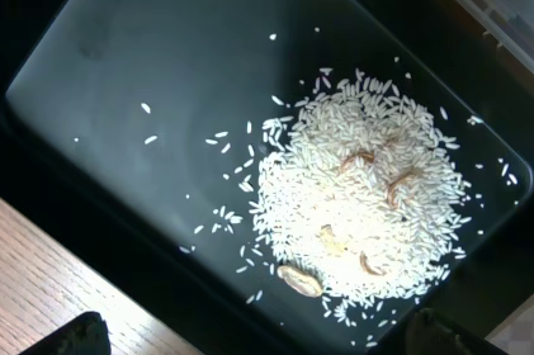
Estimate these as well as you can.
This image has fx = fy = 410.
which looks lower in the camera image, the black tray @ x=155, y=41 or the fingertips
The fingertips.

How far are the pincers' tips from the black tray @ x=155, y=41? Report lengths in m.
0.163 m.

